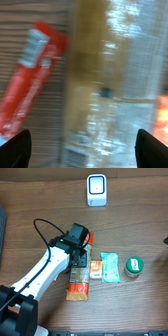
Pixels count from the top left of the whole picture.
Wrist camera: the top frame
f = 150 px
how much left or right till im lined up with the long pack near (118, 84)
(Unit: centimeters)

Taken left-right from the claw, the long pack near (118, 84) is located 2.9 centimeters right.

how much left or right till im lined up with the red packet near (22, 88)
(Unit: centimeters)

Taken left-right from the claw, the red packet near (22, 88) is located 5.9 centimeters left.

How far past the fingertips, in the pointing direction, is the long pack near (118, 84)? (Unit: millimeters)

For the fingertips to be even with the long pack near (118, 84), the arm must advance 33 millimeters.

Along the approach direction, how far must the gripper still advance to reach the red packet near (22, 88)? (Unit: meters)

Along the tool axis, the red packet near (22, 88) sits beyond the tool tip by 0.066 meters.

